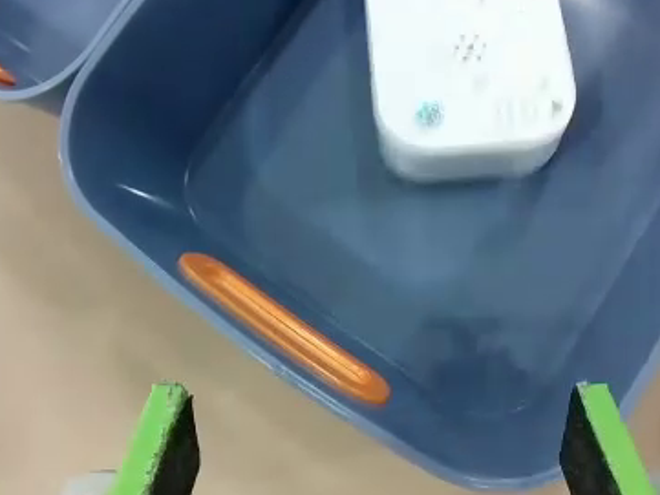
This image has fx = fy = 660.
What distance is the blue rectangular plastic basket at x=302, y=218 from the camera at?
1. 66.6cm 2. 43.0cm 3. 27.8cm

3.

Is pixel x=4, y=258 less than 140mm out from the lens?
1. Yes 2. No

2.

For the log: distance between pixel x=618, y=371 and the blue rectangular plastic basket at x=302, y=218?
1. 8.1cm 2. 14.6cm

2.

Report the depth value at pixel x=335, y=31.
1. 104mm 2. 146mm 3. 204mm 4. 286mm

4.

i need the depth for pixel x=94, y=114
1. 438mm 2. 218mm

2.

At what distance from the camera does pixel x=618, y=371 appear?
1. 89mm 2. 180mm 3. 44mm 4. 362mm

2.

